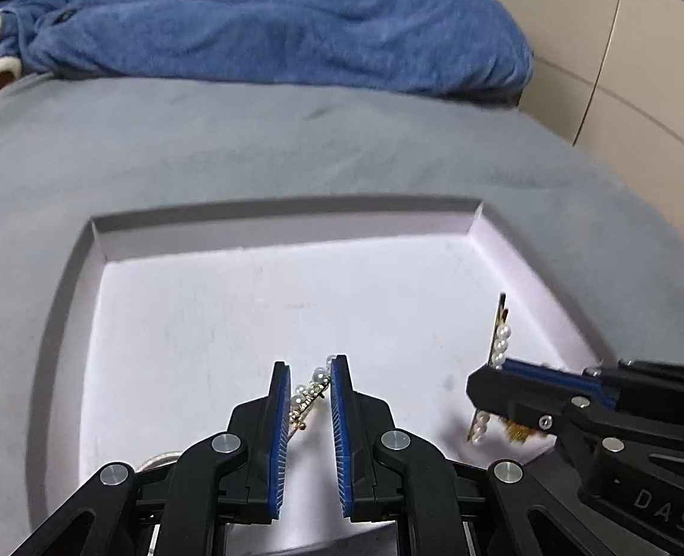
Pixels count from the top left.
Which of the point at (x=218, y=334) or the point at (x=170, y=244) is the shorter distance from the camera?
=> The point at (x=218, y=334) is in front.
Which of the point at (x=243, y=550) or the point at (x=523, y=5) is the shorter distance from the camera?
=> The point at (x=243, y=550) is in front.
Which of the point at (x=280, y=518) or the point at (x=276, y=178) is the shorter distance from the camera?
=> The point at (x=280, y=518) is in front.
